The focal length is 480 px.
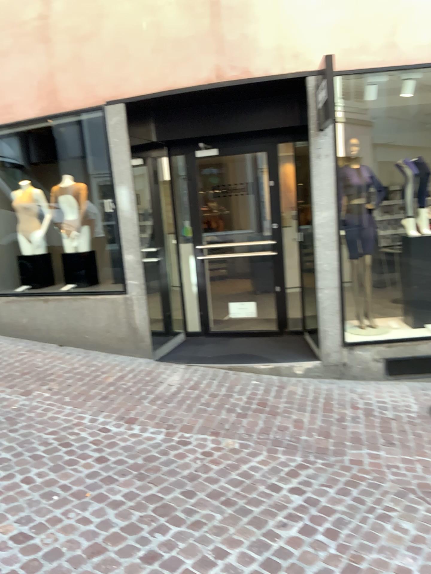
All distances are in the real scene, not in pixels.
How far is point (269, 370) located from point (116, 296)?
66.8 inches

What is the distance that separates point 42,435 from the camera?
328 centimetres

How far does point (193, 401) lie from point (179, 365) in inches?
30.2

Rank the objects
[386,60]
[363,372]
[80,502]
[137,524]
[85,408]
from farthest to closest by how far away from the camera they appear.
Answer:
[363,372], [386,60], [85,408], [80,502], [137,524]

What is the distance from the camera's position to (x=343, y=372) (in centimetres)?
447

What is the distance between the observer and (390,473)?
115 inches

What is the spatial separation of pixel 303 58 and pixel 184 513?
3.59 meters

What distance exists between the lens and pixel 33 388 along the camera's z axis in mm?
4102

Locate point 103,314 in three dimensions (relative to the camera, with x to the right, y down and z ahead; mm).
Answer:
(-1162, 294, 4945)

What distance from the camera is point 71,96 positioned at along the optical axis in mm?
4641

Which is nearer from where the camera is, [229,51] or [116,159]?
[229,51]

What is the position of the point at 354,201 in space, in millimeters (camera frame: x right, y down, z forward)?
(1340, -810, 4664)

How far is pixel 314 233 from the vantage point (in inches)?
172

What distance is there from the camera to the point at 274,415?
3.72 m

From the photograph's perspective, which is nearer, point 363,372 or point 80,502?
point 80,502

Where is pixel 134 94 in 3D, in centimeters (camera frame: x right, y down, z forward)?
(-74, -174, 437)

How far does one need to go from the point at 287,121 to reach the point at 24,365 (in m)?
3.50

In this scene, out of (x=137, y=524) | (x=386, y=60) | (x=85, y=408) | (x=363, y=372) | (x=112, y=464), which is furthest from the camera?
(x=363, y=372)

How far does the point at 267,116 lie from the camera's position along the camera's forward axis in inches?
187

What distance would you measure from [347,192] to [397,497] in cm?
293

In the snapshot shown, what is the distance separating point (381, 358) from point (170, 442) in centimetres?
224

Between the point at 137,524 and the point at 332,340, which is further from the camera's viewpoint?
the point at 332,340

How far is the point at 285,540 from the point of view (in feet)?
7.41
